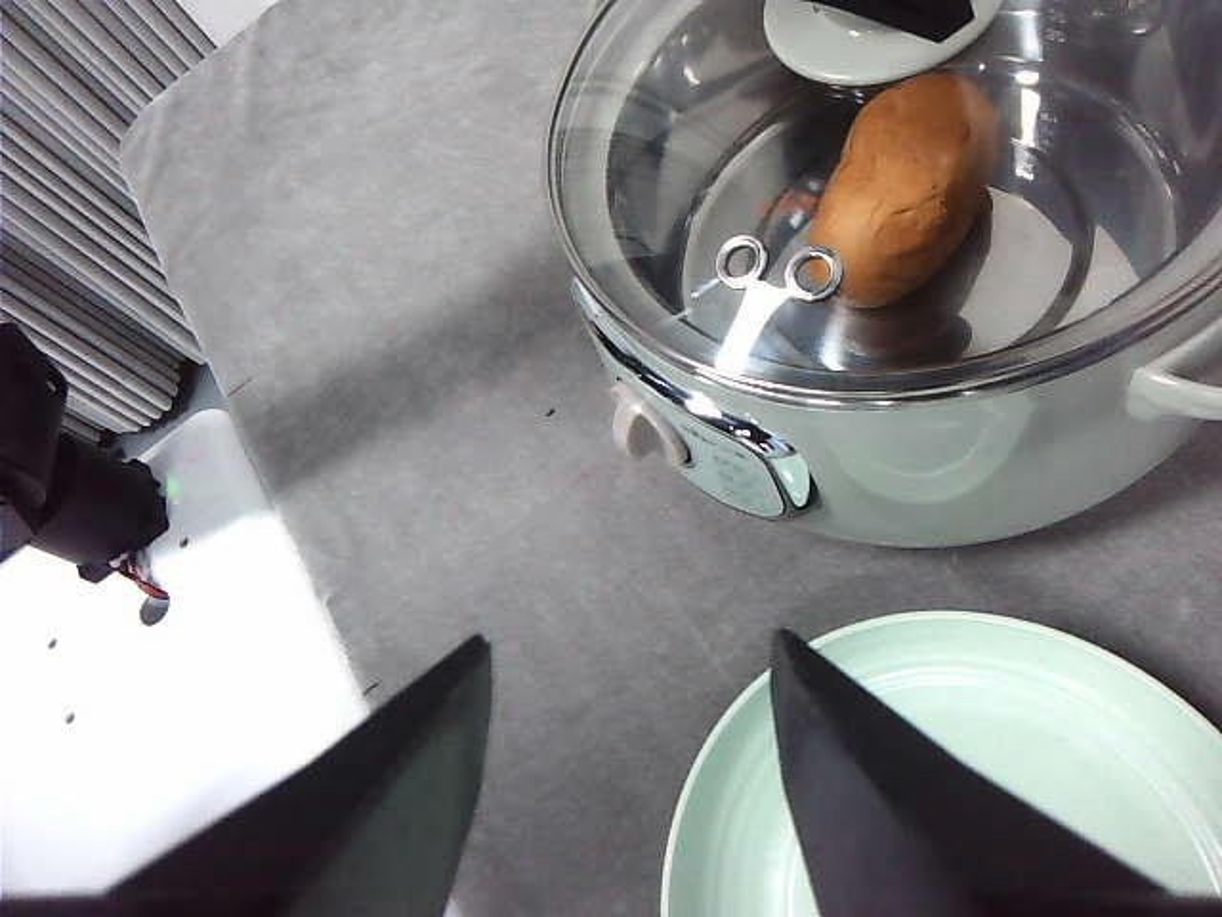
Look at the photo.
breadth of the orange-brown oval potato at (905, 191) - 5.3 centimetres.
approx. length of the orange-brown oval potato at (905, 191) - 8.8 centimetres.
